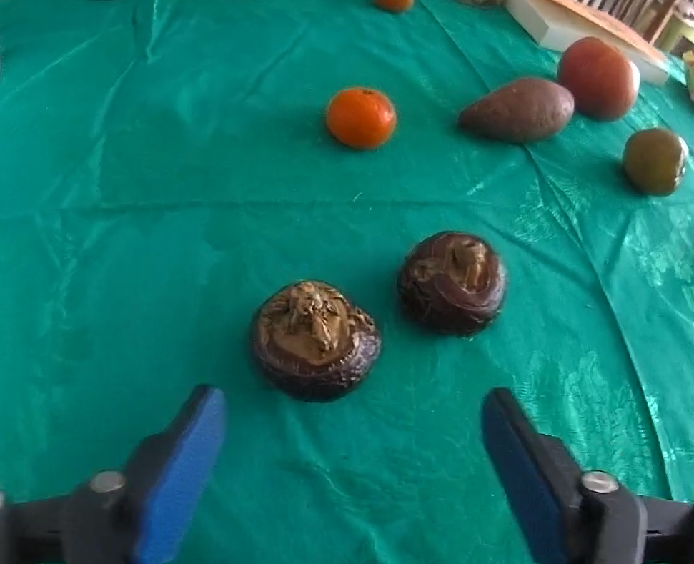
The extra depth of the surface at (369,123) over the surface at (179,298) is 0.043 meters.
The extra depth of the surface at (595,367) over the surface at (327,295) is 0.032 meters.
The extra depth of the surface at (165,83) over the surface at (65,159) is 0.038 meters.
Relative to the camera, the surface at (594,374) sits at a depth of 0.169 meters.
The distance of the surface at (179,298) from the surface at (65,159) is about 0.101 meters.
distance from the surface at (165,83) to the surface at (369,123) is roughly 0.118 meters
